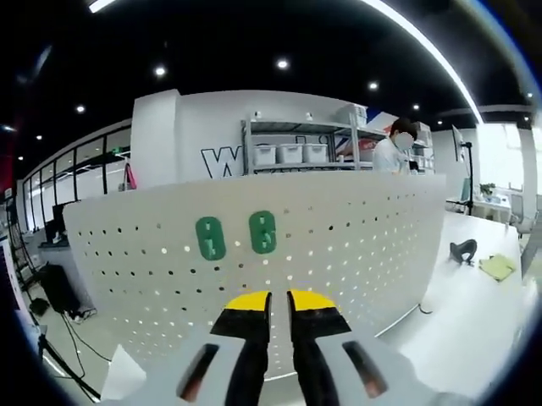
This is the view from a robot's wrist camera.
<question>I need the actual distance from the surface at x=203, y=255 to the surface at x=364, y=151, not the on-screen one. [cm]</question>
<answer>326.5 centimetres</answer>
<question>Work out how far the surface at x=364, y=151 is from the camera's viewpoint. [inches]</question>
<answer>109.6 inches</answer>
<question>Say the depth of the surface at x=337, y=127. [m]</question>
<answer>2.289 metres</answer>
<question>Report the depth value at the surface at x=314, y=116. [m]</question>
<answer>2.692 metres</answer>
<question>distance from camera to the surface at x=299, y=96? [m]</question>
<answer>2.578 metres</answer>
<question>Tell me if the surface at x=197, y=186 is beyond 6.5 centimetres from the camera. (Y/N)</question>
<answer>Y</answer>
